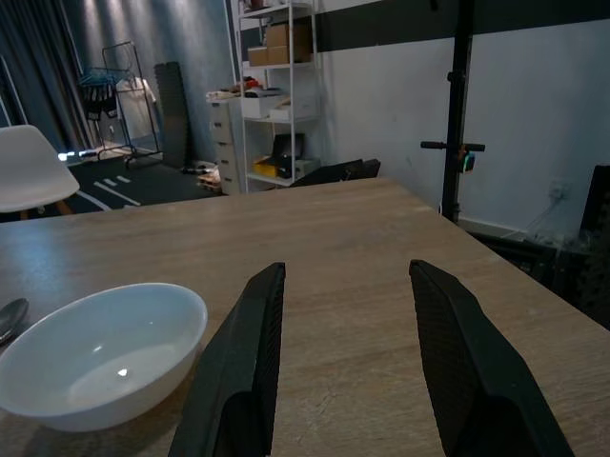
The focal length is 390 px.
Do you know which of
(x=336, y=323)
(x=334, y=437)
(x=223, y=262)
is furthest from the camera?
(x=223, y=262)

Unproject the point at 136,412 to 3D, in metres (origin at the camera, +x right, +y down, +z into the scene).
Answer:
(-0.109, 0.120, 0.256)

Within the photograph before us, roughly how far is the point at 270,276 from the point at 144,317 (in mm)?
293

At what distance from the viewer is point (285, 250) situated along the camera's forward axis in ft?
1.713

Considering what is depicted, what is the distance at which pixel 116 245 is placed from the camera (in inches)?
22.88

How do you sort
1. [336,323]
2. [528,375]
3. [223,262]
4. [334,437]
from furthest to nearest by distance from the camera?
[223,262]
[336,323]
[334,437]
[528,375]

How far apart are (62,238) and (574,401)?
674 mm

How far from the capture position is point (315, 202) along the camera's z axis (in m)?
0.709

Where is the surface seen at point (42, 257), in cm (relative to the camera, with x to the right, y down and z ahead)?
(-37.1, 4.2, 55.6)

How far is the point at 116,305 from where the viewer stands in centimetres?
34.5

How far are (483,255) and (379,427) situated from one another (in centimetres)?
29.6

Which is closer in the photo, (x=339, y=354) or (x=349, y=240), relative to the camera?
(x=339, y=354)

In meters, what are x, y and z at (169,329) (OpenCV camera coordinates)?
(-0.119, 0.090, 0.345)

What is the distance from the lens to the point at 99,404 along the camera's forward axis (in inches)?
9.00

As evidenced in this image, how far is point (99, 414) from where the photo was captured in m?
0.234

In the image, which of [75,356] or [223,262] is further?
[223,262]

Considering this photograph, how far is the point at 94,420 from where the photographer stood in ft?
0.778

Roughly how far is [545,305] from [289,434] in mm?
278

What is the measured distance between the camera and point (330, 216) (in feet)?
2.082

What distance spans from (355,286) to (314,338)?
0.099 meters

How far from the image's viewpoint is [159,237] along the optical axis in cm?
59.9

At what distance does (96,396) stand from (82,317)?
0.228 ft

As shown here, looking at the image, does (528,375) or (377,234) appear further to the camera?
(377,234)
